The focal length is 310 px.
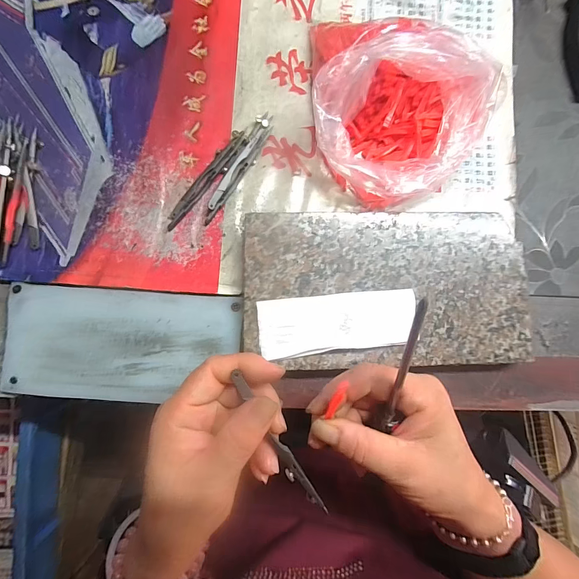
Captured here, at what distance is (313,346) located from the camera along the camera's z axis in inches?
10.05

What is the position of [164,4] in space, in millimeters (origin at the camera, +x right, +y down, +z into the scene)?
(-123, -280, 305)

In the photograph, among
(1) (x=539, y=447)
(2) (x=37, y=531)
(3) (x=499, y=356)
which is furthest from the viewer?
(1) (x=539, y=447)

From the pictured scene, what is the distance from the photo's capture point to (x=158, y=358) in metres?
0.267

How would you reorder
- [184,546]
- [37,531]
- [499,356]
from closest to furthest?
[184,546] → [499,356] → [37,531]

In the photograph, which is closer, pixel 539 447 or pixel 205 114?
pixel 205 114

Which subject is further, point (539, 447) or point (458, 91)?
point (539, 447)

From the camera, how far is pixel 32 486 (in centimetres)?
36.9

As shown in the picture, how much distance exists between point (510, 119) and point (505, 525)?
343 millimetres

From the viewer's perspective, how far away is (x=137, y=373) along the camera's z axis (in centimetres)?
26.5

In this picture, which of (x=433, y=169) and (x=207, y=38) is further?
(x=207, y=38)

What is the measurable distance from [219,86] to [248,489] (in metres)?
0.400

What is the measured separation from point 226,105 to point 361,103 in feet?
0.422

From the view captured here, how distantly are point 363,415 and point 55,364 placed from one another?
0.839ft

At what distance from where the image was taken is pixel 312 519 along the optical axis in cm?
29.4

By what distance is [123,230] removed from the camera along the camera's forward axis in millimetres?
282

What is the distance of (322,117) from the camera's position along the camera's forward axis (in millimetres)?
247

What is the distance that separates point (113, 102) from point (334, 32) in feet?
0.714

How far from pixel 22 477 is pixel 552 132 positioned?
67.7cm

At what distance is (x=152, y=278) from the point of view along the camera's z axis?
27.8 cm

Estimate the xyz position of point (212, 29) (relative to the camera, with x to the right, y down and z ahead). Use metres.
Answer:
(-0.076, -0.256, 0.307)

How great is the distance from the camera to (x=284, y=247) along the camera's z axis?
0.265m

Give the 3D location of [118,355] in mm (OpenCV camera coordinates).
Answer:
(-146, 57, 266)
